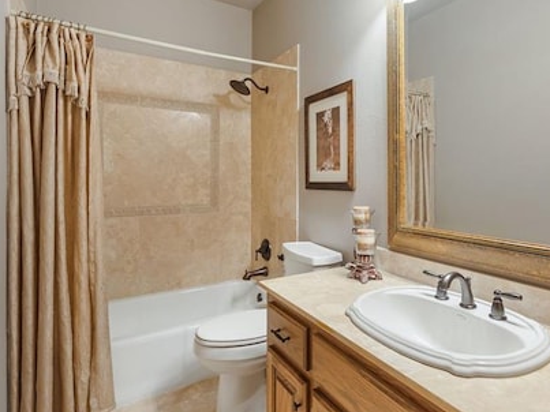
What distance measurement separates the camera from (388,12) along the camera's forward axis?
1.38 metres

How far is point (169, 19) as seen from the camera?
259cm

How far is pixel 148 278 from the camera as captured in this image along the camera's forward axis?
260 cm

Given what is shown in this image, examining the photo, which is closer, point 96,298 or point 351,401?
point 351,401

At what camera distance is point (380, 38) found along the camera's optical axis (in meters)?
1.45

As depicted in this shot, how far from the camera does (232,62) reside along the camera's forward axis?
277 cm

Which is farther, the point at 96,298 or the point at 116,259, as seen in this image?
the point at 116,259

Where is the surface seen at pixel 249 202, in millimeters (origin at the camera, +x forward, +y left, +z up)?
(2905, 192, 40)

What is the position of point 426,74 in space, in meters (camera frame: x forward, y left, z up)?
(1.25, -0.61, 0.53)

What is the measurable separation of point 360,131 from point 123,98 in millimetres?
1746

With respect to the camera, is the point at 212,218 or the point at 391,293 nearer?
the point at 391,293

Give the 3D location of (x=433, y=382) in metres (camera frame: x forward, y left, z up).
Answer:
(0.68, -0.32, -0.36)

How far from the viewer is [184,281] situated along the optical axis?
2.71m

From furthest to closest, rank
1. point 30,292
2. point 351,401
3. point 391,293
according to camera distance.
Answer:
point 30,292
point 391,293
point 351,401

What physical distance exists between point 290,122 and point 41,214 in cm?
141

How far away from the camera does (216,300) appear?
2721mm

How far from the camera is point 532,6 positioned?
88cm

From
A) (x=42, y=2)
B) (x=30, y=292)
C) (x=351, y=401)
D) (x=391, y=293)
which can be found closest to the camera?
(x=351, y=401)

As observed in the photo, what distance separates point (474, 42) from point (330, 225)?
1115 mm

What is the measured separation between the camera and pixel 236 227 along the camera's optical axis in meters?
2.87

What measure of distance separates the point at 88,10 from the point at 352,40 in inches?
73.1

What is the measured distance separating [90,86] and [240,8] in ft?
4.97

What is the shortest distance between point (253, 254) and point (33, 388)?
1.50m
